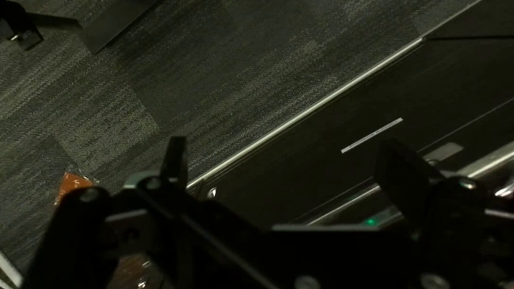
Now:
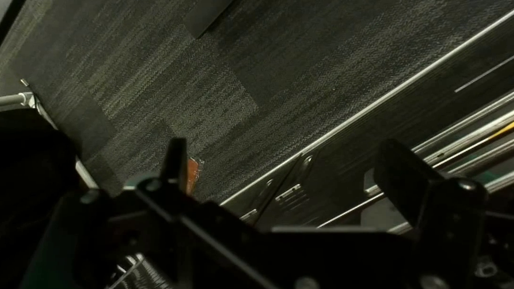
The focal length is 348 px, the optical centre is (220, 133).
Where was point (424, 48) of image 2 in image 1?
[307, 84]
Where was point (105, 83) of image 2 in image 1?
out of view
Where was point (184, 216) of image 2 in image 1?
on the gripper
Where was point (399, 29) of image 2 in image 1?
[288, 64]
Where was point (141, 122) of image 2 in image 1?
[23, 137]
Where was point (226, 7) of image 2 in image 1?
[127, 25]
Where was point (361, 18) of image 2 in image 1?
[257, 51]
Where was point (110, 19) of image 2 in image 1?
out of view
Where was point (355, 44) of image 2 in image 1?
[251, 74]
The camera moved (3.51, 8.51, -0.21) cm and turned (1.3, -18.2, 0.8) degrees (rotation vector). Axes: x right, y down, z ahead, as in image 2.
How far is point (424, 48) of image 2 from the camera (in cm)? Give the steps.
In image 1: (307, 84)
Lens distortion: small
Corrected for the turn = (307, 84) rotated by (-1.3, 18.2, -0.8) degrees = (438, 83)
Disparity in y = 83 - 48 = 35 px
Pixels from centre = 83 - 133 = -50 px
Depth = (focal length * move down - pixels from centre * move ahead) / disparity = (348 * 8.51 - (-50) * (-0.21)) / 35 = (2961.48 - 10.5) / 35 = 2950.98 / 35 = 84.3 cm
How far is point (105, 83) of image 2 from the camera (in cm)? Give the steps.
In image 1: out of view, so can't triangulate
Estimated depth: about 126.0 cm
